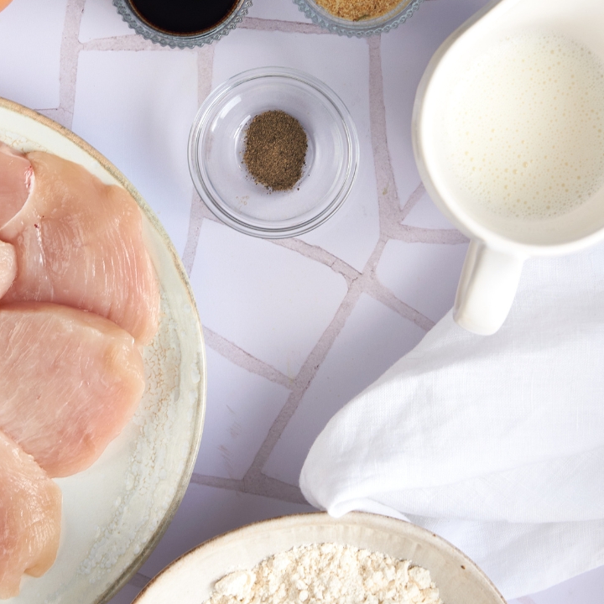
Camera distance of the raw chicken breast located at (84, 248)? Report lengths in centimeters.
41.3 cm
